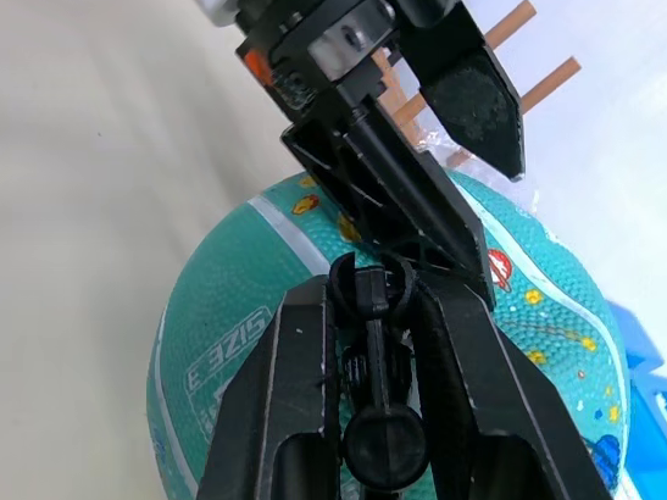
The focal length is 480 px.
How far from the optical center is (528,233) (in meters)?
0.146

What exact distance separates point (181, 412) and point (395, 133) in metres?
0.091

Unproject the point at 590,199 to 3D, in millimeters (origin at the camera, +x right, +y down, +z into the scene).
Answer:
(355, -69, 656)

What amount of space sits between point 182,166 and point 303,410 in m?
0.287

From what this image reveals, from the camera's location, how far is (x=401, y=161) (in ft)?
0.401

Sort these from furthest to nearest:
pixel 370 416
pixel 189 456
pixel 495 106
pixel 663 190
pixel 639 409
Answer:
pixel 663 190, pixel 639 409, pixel 495 106, pixel 189 456, pixel 370 416

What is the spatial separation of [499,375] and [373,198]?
7.1 centimetres

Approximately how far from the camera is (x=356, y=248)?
0.131 m

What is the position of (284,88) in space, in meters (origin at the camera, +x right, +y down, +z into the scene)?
(-0.013, -0.044, 0.131)

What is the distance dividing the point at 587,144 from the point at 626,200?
0.096 metres

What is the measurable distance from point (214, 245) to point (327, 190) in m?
0.042

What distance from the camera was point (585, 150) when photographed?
26.26 inches

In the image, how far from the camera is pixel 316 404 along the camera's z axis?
6.3 centimetres

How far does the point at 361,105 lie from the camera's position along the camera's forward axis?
0.122 metres

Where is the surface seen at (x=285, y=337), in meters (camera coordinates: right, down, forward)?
(-0.007, 0.014, 0.075)

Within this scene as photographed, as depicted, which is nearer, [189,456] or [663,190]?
[189,456]

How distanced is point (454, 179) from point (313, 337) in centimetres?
10.4

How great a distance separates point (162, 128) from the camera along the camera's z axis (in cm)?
33.1

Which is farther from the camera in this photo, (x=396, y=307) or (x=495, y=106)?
(x=495, y=106)

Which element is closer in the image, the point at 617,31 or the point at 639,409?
the point at 639,409

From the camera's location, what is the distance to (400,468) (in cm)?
7.4

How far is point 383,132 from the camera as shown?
12.2cm

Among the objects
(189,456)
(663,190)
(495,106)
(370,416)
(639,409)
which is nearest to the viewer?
(370,416)
